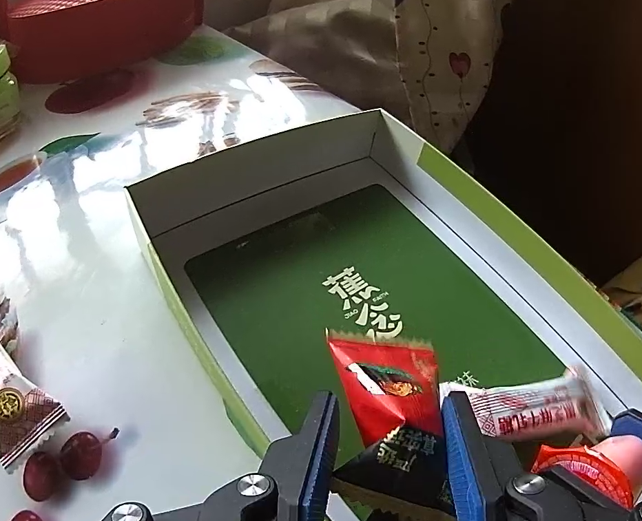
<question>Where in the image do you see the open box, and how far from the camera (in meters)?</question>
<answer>(x=266, y=144), 0.202 meters</answer>
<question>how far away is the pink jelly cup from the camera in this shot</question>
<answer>0.109 meters.</answer>
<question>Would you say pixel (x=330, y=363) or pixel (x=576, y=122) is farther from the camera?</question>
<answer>Pixel (x=576, y=122).</answer>
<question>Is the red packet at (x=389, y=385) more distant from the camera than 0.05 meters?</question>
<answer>Yes.</answer>
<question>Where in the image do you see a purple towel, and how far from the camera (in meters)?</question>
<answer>I don't see a purple towel.</answer>
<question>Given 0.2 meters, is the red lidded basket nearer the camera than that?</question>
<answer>No.</answer>
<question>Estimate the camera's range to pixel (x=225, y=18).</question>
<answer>0.595 meters.</answer>
